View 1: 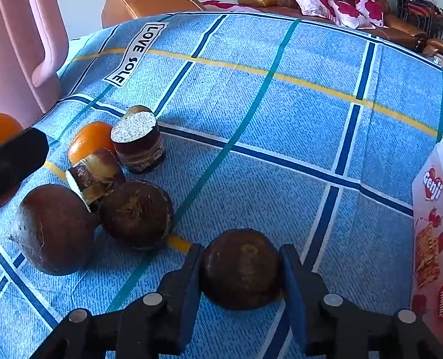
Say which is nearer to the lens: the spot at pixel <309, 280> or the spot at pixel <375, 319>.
spot at pixel <375, 319>
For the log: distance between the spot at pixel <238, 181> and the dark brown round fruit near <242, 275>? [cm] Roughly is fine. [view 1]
7
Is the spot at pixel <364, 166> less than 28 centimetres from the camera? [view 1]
Yes
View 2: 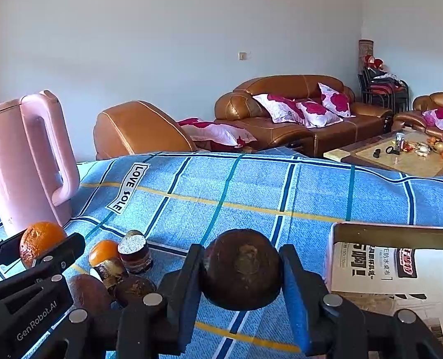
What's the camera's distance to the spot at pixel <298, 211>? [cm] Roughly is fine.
28
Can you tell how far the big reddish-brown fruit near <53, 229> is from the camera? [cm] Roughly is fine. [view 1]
10
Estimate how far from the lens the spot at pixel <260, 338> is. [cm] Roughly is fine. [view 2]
17
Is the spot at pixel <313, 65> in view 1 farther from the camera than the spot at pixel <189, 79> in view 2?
No
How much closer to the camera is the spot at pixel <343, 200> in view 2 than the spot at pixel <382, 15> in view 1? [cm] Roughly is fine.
167
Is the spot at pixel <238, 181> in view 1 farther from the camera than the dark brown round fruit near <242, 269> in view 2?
Yes
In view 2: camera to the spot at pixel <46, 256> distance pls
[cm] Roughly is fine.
13
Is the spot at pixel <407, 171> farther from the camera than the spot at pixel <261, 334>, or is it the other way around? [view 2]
spot at pixel <407, 171>
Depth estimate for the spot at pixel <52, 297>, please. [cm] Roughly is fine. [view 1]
11
